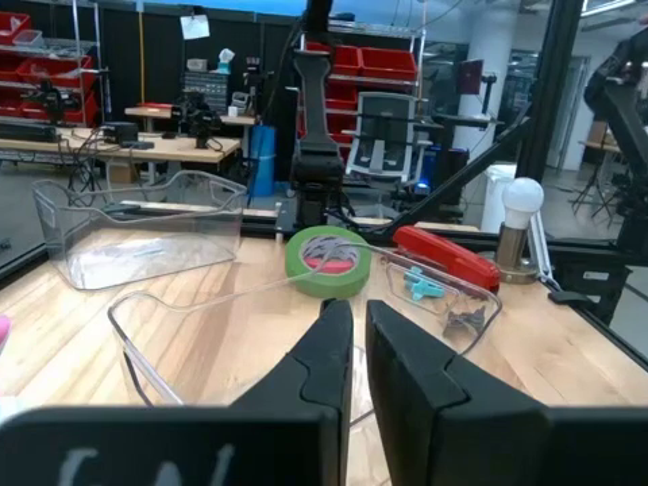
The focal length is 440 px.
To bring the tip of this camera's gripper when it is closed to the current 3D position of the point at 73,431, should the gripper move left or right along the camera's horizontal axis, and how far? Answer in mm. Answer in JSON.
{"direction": "left", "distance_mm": 29}

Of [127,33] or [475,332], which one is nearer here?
[475,332]

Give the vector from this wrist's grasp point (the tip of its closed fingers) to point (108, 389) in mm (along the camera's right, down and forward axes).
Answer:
(-190, 103, 252)

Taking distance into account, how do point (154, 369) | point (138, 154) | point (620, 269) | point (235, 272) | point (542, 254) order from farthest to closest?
1. point (138, 154)
2. point (620, 269)
3. point (542, 254)
4. point (235, 272)
5. point (154, 369)

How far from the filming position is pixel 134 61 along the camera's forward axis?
4300 millimetres

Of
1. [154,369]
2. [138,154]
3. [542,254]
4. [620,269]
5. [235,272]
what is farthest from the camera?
[138,154]

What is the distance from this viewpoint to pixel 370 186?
3.383 meters

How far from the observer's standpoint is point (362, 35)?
382.5 cm

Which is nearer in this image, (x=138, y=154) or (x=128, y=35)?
(x=138, y=154)

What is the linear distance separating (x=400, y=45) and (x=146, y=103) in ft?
8.407

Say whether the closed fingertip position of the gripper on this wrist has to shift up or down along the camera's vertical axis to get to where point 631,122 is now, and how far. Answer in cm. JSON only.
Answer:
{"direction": "up", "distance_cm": 23.1}

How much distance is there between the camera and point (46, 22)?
4.097 metres

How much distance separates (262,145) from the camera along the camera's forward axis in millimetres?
3722

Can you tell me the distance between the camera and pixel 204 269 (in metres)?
0.610

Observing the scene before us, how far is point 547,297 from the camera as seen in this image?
619 mm

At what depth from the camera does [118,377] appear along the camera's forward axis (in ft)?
1.239

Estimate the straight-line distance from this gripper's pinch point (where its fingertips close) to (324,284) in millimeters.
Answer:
436

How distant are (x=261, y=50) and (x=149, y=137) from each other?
2451mm

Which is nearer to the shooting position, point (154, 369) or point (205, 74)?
point (154, 369)

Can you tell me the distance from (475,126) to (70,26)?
3.858 metres

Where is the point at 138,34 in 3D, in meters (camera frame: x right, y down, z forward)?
(-1.810, -2.032, 4.233)

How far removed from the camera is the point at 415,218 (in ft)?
2.514

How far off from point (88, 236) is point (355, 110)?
10.318ft

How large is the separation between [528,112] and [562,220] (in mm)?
3563

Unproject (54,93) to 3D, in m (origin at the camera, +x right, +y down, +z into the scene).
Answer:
(-1.465, -0.811, 2.353)

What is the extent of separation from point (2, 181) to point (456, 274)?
4751mm

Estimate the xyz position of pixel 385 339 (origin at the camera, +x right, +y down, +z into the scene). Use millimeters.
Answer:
(12, 19, 84)
